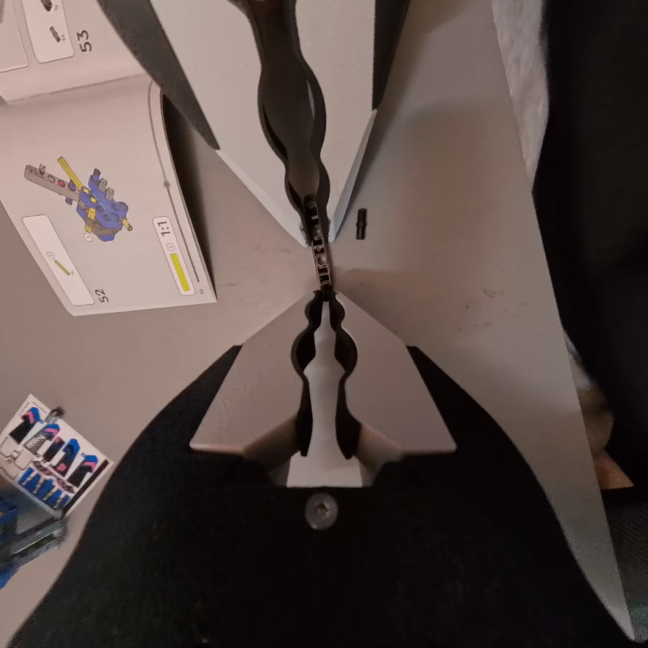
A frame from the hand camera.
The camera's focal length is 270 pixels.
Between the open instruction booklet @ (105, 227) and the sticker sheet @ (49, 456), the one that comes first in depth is the open instruction booklet.
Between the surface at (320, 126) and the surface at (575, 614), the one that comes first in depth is the surface at (575, 614).
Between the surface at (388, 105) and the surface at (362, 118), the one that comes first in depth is the surface at (362, 118).
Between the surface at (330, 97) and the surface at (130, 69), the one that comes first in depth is the surface at (330, 97).
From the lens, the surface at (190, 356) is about 18.4 centimeters away.
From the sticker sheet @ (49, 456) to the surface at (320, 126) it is 30.0 centimeters.
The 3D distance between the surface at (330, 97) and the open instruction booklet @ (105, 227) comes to 14.3 centimeters.
